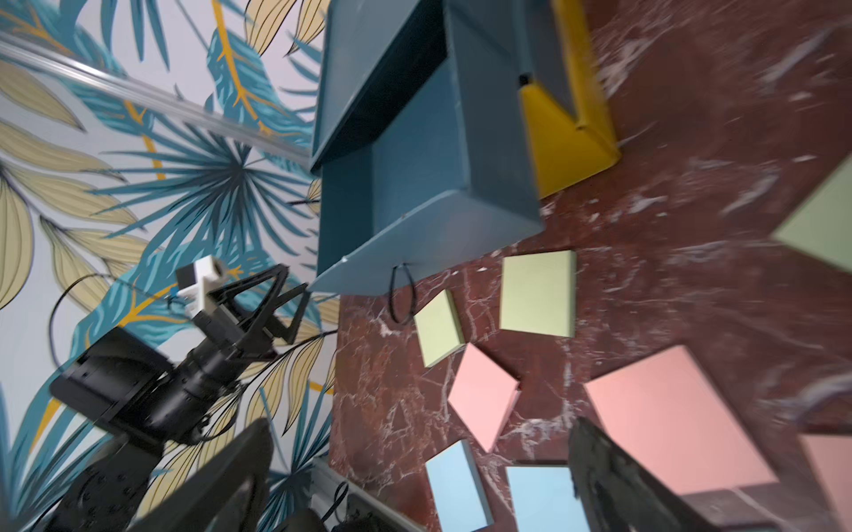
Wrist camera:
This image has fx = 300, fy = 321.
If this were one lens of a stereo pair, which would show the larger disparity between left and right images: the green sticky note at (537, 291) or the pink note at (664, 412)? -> the pink note
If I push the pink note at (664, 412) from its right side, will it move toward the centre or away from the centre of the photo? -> toward the centre
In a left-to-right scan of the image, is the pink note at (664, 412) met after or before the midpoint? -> after
